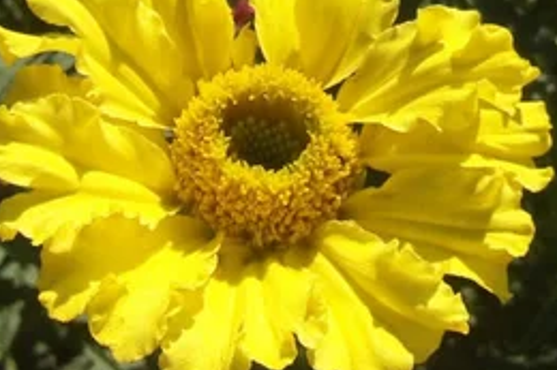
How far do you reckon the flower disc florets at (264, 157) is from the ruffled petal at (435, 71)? 0.023 m
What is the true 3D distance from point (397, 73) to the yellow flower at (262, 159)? 0.019 m
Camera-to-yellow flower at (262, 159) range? 0.247 m
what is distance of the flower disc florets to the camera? 0.247 m
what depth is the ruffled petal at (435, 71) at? 0.244 m
